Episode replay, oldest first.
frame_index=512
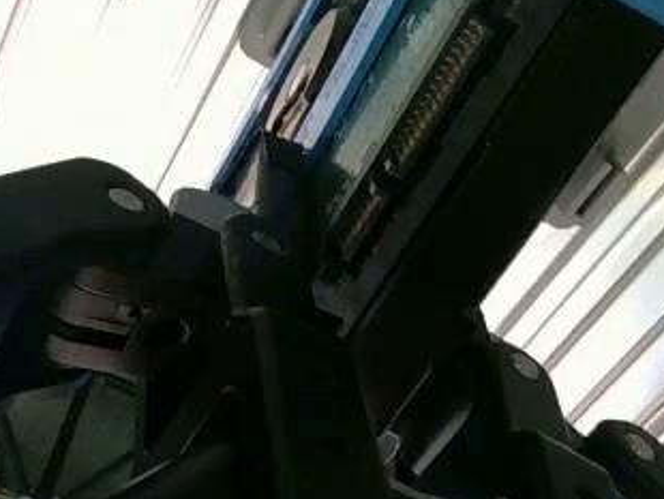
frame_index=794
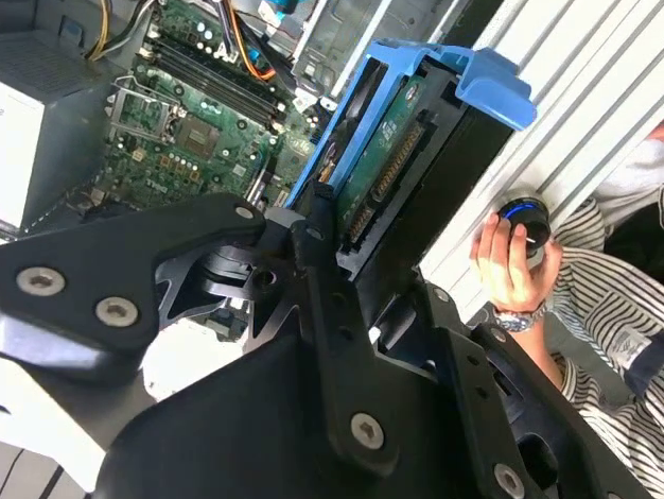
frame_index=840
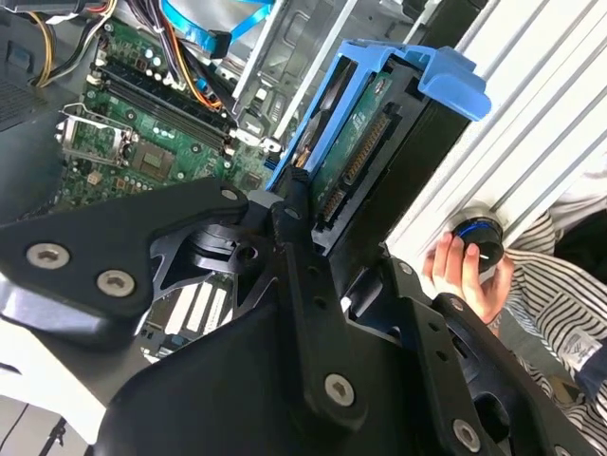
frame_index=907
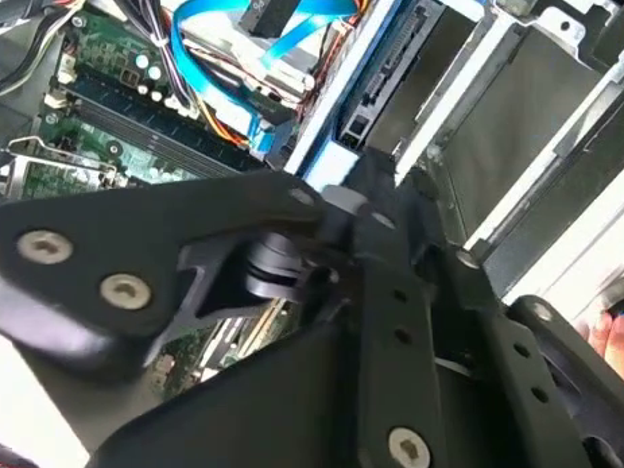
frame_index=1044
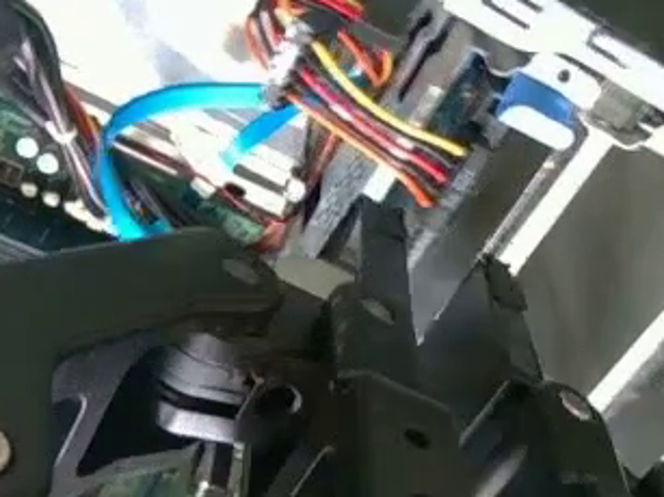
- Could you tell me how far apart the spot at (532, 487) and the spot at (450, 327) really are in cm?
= 4
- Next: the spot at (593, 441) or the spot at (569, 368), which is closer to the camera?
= spot at (593, 441)
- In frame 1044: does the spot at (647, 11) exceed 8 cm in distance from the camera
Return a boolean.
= true
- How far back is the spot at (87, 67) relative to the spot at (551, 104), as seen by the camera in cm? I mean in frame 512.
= 33
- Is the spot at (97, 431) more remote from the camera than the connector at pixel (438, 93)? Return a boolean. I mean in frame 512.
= true
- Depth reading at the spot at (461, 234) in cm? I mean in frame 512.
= 11
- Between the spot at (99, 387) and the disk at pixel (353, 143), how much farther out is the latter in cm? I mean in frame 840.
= 6
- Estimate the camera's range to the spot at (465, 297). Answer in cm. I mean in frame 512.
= 12
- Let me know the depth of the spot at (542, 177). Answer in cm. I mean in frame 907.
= 20
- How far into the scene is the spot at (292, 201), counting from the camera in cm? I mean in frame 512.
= 14
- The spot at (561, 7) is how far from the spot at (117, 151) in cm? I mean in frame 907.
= 30
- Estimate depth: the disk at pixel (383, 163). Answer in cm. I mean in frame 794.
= 12
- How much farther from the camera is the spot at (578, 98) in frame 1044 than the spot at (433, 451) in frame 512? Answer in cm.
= 7
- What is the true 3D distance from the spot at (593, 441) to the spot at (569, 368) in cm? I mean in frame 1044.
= 18
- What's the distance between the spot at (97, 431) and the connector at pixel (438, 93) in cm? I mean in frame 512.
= 159
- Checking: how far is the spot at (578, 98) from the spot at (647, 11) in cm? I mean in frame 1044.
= 3
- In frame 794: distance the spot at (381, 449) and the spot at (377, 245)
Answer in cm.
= 7
